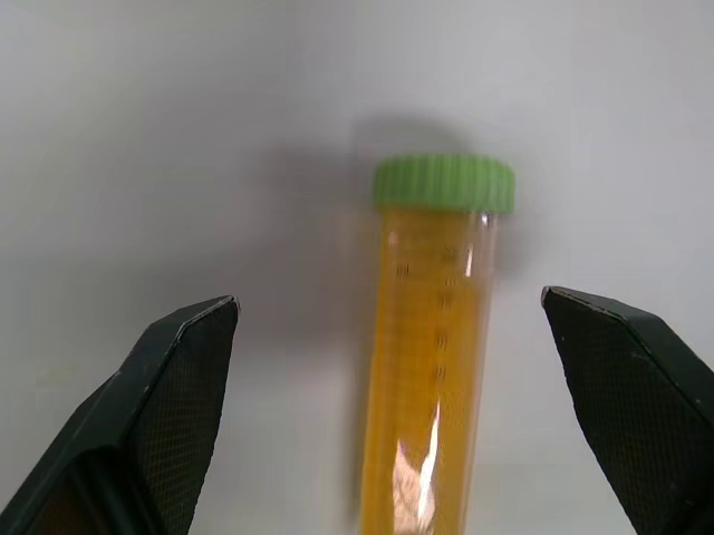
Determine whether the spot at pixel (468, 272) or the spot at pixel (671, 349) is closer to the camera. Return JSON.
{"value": "spot at pixel (671, 349)"}

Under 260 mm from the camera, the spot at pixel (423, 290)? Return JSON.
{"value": true}

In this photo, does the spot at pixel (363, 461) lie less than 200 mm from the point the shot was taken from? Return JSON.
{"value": true}

